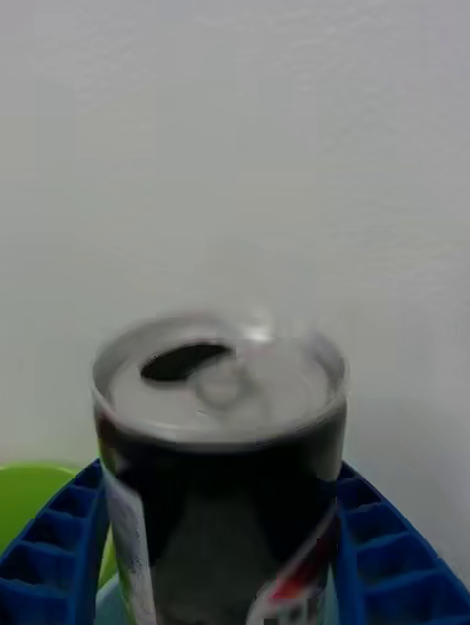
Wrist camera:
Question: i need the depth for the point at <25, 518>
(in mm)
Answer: 333 mm

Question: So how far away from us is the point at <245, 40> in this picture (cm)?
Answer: 17.7 cm

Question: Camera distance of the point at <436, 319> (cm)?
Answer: 19.0 cm

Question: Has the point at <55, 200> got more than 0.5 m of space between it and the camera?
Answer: no

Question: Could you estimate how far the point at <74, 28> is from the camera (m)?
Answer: 0.197 m

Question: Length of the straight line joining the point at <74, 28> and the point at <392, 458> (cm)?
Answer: 22.7 cm

